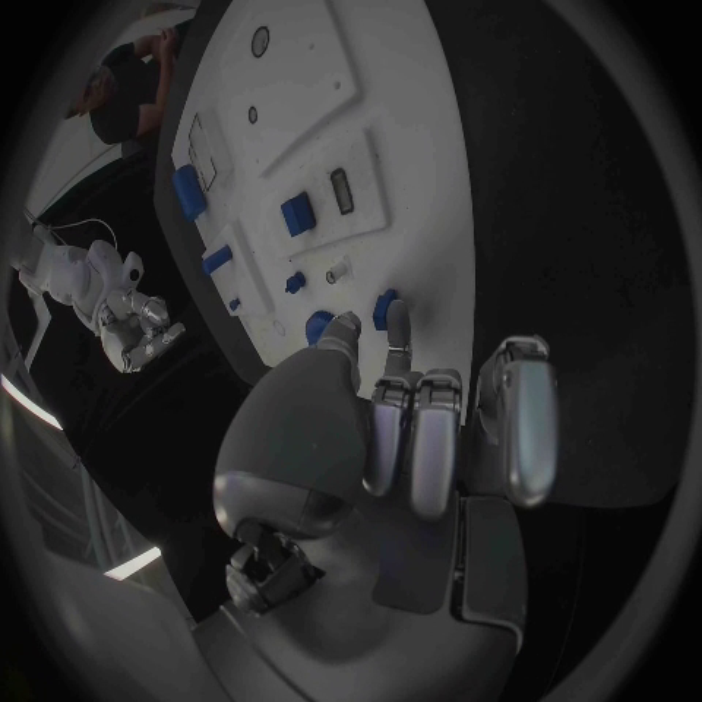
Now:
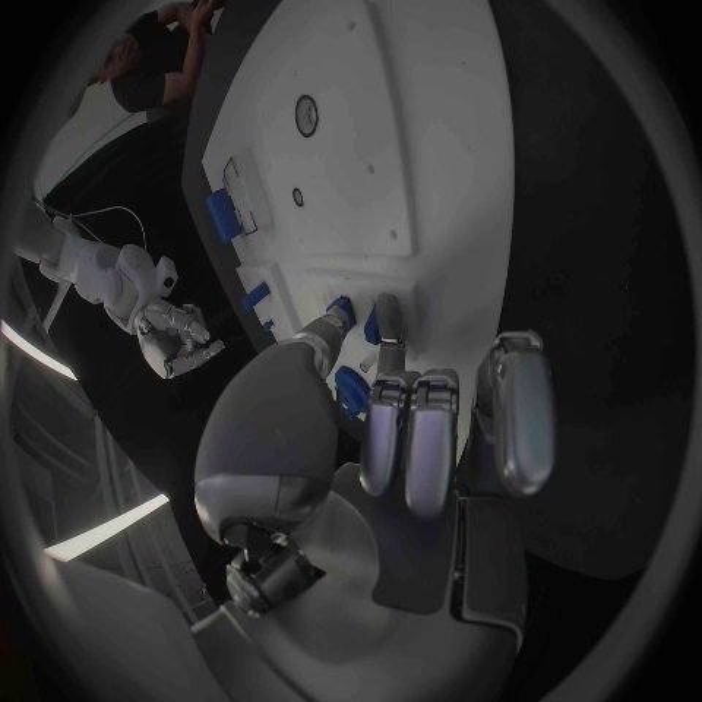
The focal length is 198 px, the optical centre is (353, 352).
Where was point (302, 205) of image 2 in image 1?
[256, 121]
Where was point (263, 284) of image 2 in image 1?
[226, 247]
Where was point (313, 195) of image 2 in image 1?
[266, 103]
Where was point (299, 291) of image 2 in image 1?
[259, 238]
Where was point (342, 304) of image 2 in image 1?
[298, 196]
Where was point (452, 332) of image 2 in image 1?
[420, 168]
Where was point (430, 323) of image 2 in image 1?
[394, 173]
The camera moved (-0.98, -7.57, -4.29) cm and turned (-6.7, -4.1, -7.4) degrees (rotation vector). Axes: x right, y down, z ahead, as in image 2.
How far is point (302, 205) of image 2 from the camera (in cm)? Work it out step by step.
Same point in image 1: (256, 121)
Lens distortion: too large to triangulate
Depth ≈ 13.3 cm
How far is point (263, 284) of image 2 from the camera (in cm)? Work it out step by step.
Same point in image 1: (226, 247)
Lens distortion: too large to triangulate
Depth ≈ 24.4 cm
